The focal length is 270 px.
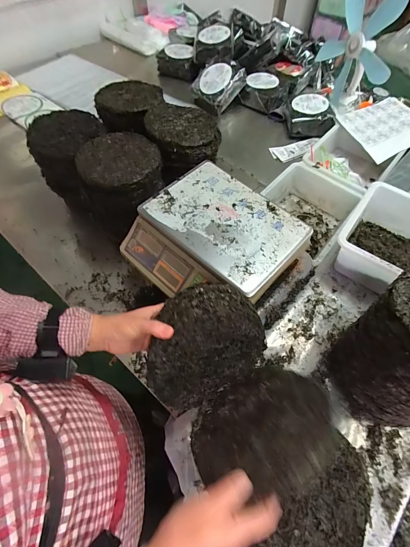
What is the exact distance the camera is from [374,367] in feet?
1.336

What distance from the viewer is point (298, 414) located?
348 millimetres

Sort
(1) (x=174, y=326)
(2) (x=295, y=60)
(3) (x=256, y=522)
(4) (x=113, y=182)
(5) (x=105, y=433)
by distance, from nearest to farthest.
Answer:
(3) (x=256, y=522)
(1) (x=174, y=326)
(5) (x=105, y=433)
(4) (x=113, y=182)
(2) (x=295, y=60)

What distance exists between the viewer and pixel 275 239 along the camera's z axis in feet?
1.910

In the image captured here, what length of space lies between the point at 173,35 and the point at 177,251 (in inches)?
64.21

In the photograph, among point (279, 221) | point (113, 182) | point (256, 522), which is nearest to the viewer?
point (256, 522)

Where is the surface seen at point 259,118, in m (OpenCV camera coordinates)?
(0.275, -0.760, 1.380)

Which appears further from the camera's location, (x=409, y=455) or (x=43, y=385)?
(x=409, y=455)

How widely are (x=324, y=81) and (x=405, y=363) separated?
1998 millimetres

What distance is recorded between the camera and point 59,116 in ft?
2.829

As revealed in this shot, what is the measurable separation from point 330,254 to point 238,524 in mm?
639

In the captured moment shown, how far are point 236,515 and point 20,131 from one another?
155.9 cm

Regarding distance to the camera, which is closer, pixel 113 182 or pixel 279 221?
pixel 279 221

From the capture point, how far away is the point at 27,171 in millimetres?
1165

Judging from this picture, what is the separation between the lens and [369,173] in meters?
1.098

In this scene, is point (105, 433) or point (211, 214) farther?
point (211, 214)

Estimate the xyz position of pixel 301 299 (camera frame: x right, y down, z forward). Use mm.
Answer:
(228, 64, 626)

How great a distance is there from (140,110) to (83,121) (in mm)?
173

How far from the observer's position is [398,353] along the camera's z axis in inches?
14.31

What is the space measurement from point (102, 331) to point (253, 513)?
30.8 centimetres

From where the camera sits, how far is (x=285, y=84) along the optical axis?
137.2cm

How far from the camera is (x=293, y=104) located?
1.233 m

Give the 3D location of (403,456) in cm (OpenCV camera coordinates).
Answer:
(36.0, 33.0, 45.3)
